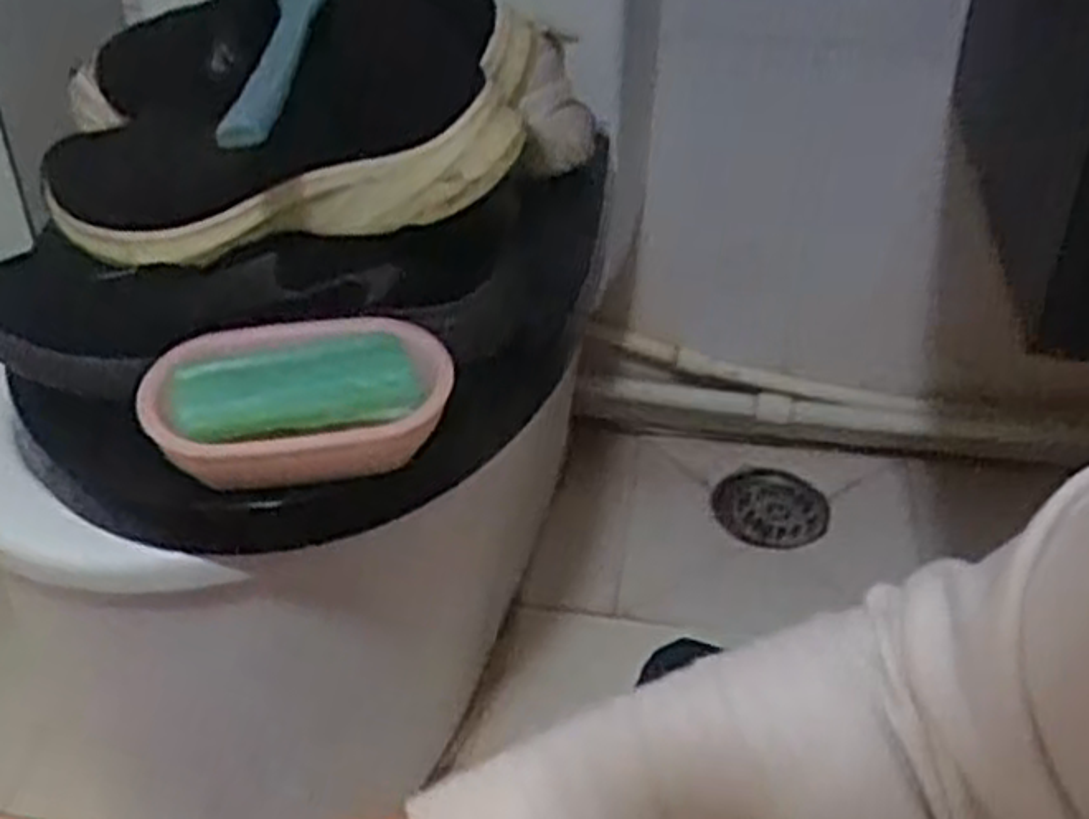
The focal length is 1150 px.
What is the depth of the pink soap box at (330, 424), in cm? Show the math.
Edge pixels: (136, 416), (453, 385)
True size ~ 15.8 cm
Size in pixels = sqrt((453 - 136)**2 + (416 - 385)**2) = 319 px
Depth = focal length * true size / size in pixels = 1150 * 15.8 / 319 = 57.0 cm
